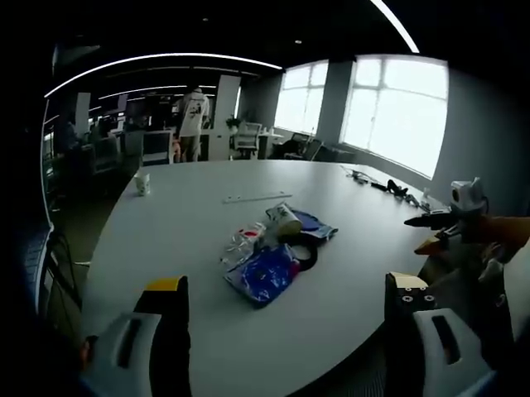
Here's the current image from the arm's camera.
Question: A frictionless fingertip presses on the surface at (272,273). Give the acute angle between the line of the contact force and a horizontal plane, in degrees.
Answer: Roughly 68°.

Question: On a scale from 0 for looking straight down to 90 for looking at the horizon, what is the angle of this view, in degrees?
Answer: Roughly 65°.

